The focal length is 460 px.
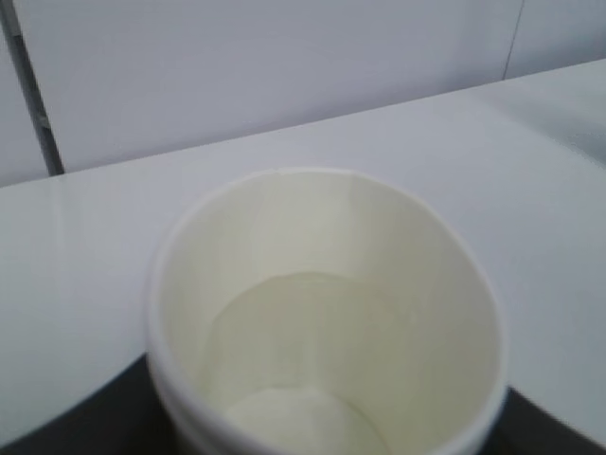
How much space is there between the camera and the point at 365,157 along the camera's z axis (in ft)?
1.012

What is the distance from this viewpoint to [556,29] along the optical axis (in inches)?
18.07

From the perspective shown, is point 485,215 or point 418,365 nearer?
point 418,365

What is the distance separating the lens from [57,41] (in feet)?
0.816

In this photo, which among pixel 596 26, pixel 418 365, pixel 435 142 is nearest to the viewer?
pixel 418 365

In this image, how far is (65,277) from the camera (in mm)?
211

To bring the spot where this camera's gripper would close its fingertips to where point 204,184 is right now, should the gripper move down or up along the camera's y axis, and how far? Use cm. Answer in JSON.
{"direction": "up", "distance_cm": 4.8}

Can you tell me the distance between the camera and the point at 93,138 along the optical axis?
0.937 ft

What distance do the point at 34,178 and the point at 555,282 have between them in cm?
28.8

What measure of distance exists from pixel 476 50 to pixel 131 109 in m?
0.303

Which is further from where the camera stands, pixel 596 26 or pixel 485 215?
pixel 596 26

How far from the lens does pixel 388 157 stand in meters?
0.310

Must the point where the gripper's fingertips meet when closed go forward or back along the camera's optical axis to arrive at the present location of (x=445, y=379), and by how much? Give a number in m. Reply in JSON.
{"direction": "back", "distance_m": 0.029}

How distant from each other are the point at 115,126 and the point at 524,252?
243mm

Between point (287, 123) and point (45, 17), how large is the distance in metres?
0.169

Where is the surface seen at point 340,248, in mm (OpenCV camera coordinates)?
(10, 10, 127)

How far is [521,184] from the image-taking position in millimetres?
286

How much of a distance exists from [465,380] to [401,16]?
12.92 inches

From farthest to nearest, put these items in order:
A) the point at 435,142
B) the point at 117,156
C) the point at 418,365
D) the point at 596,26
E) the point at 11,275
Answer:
1. the point at 596,26
2. the point at 435,142
3. the point at 117,156
4. the point at 11,275
5. the point at 418,365

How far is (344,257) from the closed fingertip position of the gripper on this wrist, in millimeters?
22

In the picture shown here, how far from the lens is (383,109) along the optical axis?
37.3cm

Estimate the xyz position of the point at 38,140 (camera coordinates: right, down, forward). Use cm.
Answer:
(-15.1, -4.1, 26.8)

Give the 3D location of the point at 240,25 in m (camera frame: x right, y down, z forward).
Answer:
(-0.040, -0.118, 0.296)

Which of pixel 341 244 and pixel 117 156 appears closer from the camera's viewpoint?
pixel 341 244

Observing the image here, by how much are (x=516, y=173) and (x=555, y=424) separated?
0.248 m

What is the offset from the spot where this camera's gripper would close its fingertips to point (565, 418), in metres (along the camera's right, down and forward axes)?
(0.087, 0.039, 0.040)

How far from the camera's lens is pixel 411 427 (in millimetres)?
114
